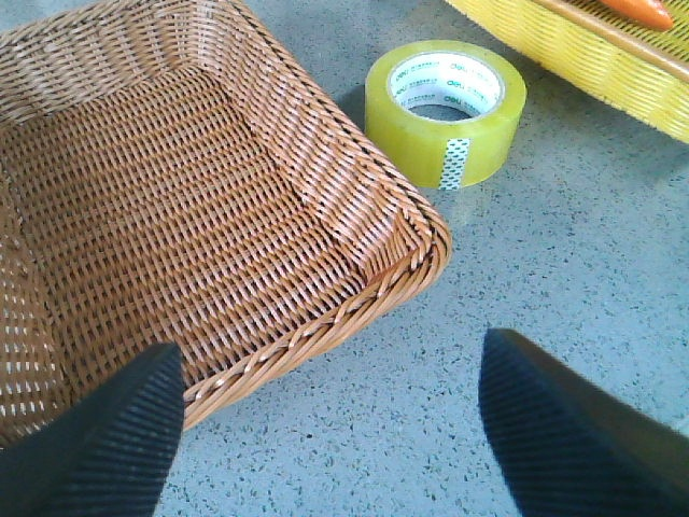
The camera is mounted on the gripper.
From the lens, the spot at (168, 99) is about 42.1 centimetres away.
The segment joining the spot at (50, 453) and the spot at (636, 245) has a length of 35.3 centimetres.
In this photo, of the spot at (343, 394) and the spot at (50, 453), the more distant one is the spot at (343, 394).
